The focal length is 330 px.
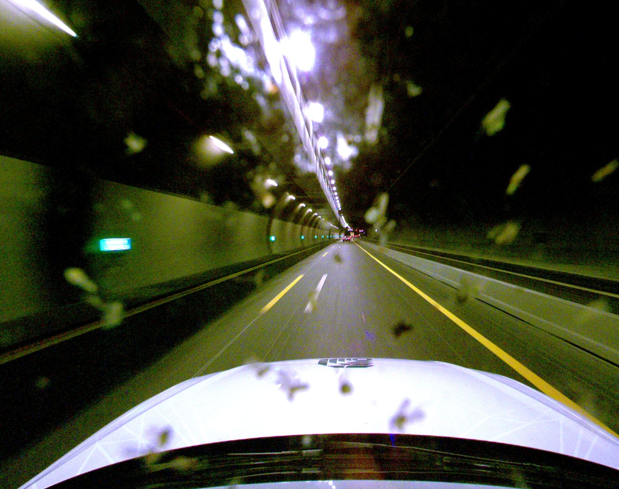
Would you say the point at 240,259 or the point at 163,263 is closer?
the point at 163,263

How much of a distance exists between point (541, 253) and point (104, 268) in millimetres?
18814

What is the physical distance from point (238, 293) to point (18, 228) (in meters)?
4.68

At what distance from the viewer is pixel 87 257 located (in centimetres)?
871

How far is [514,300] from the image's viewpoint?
18.9 feet

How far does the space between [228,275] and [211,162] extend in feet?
14.8

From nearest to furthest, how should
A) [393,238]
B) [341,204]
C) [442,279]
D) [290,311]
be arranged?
[290,311]
[442,279]
[341,204]
[393,238]

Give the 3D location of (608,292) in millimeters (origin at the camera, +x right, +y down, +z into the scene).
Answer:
(7513, 1201, 7640)

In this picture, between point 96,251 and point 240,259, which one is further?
point 240,259

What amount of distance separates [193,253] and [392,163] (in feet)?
65.9

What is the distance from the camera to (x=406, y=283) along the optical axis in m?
10.2

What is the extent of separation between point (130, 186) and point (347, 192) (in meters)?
40.1

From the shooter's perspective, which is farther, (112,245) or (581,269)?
(581,269)

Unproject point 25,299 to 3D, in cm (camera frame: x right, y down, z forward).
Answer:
(-548, 104, 705)

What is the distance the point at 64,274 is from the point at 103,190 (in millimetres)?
2296

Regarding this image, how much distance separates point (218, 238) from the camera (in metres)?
17.2

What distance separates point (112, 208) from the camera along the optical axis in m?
9.55

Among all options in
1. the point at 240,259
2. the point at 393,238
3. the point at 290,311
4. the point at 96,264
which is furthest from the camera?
the point at 393,238

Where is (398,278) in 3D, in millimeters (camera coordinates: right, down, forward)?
(3106, 1159, 11207)

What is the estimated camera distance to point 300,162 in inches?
651

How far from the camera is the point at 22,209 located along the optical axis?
23.2 feet

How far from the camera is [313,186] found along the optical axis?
24.1m

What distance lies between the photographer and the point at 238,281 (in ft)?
39.6
